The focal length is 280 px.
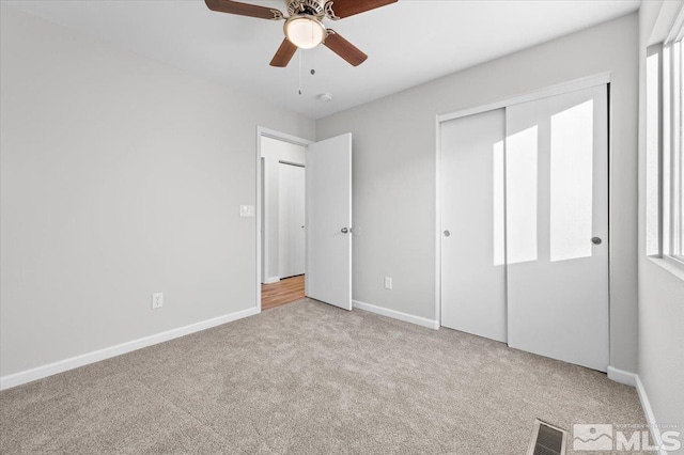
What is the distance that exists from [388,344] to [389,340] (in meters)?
0.09

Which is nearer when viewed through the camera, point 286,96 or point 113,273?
point 113,273

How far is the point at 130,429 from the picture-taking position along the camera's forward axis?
4.72 feet

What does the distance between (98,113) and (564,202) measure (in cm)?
355

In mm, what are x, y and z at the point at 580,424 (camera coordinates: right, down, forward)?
(1242, 1025, 1475)

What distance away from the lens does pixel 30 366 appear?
1.87m

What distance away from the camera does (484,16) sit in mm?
1887

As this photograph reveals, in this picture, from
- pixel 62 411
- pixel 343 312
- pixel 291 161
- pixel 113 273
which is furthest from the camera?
pixel 291 161

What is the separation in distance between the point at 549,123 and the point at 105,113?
11.1 ft

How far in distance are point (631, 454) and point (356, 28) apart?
2.81 m

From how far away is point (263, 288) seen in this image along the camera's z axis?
172 inches

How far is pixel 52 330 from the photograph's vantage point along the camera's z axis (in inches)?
77.2

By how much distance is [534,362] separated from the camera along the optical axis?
6.95 ft

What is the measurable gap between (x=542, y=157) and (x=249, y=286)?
2989 mm

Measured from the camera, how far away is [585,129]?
6.61 feet

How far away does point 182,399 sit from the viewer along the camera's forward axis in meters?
1.67

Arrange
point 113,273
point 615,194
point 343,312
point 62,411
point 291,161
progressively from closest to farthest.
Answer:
point 62,411 → point 615,194 → point 113,273 → point 343,312 → point 291,161

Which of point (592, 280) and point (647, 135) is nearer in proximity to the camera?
point (647, 135)

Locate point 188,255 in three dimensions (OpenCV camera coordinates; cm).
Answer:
(-144, 27, 266)

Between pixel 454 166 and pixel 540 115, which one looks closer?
pixel 540 115

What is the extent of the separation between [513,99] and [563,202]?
92 centimetres

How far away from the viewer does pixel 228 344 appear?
242cm

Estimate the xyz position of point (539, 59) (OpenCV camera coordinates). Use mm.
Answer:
(1519, -1297, 2186)
